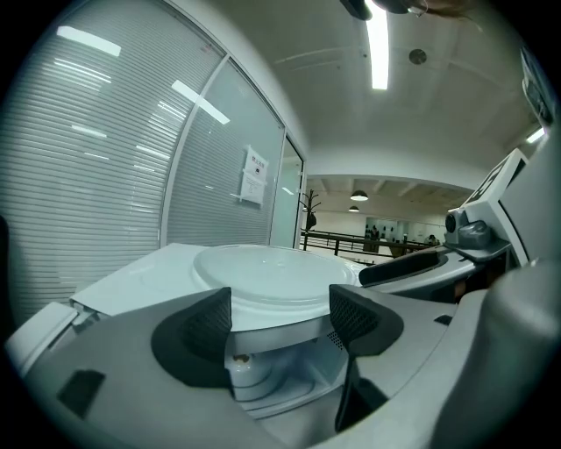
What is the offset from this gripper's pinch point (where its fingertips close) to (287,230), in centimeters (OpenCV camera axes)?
(6.4, 6.0, 189.3)

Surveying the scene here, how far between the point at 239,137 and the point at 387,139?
2.542 m

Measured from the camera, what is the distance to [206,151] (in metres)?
0.706

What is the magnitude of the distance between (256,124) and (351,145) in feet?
6.270

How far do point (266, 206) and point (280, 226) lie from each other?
511mm

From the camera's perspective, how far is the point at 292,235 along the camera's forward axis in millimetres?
2199

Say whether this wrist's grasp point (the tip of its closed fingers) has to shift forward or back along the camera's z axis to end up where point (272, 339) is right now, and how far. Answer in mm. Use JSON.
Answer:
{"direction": "back", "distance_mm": 23}

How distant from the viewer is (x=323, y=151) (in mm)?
2298

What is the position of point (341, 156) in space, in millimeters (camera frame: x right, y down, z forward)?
(1083, -1218, 2159)

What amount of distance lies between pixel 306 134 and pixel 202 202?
2.354 m

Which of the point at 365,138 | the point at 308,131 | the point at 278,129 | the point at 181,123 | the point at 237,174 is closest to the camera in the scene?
the point at 181,123

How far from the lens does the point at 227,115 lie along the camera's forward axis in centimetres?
77.7

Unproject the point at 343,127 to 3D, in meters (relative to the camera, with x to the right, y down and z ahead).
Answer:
(1.207, -1.895, 2.155)

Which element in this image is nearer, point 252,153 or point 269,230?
point 252,153

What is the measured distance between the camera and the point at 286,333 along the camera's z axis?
0.093 metres

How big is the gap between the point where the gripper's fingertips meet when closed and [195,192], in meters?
0.819

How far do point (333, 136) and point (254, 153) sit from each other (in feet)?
6.575

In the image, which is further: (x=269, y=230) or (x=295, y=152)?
(x=295, y=152)

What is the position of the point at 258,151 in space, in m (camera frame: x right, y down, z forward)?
(-0.229, -0.677, 1.149)

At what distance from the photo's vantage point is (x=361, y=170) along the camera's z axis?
1.999 metres

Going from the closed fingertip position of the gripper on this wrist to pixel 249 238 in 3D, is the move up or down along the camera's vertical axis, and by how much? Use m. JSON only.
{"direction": "down", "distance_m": 0.095}

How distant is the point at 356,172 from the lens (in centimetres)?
203.8

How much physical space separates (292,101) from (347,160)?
1379 millimetres

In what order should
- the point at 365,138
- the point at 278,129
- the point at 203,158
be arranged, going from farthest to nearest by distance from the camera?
the point at 365,138 → the point at 278,129 → the point at 203,158

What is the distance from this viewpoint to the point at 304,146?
2.184 meters

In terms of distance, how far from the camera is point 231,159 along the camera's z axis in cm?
90.0

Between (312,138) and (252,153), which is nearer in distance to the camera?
(252,153)
